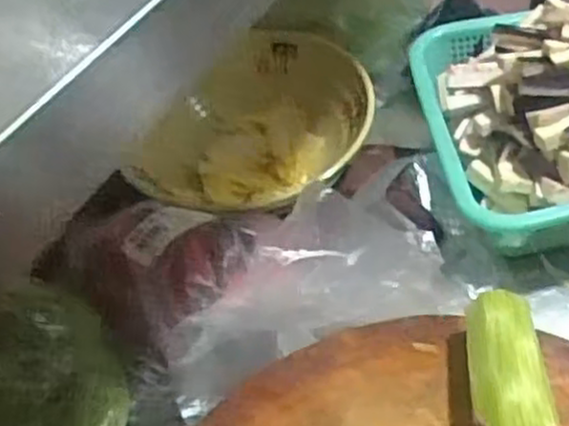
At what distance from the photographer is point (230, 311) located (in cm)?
50.1

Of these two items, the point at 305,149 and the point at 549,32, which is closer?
the point at 549,32

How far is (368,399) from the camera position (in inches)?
19.24

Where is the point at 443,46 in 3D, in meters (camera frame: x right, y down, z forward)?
(0.144, -0.153, 0.685)

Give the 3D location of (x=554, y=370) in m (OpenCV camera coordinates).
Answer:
(0.169, 0.101, 0.469)

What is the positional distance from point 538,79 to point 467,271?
15.9cm

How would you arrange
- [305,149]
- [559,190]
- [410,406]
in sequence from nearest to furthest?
[410,406] < [559,190] < [305,149]

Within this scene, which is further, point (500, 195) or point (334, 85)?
point (334, 85)

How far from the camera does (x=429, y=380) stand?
0.488m

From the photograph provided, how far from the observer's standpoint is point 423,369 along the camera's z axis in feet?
1.613

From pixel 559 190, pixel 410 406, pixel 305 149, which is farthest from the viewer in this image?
pixel 305 149

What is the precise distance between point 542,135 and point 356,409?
229mm

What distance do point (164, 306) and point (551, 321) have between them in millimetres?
284

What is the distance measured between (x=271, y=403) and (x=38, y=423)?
12.8cm

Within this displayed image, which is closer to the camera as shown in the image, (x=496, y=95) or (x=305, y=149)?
(x=496, y=95)

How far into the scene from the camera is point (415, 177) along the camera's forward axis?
2.002 feet

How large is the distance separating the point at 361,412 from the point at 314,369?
4.2cm

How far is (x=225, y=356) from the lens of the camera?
1.855 feet

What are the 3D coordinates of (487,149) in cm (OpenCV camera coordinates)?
(16.0, -5.0, 59.1)

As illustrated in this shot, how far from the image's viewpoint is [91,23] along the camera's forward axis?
35.4 cm

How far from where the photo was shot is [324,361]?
509 millimetres

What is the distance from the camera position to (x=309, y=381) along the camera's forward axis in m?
0.502

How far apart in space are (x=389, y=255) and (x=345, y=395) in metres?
0.100
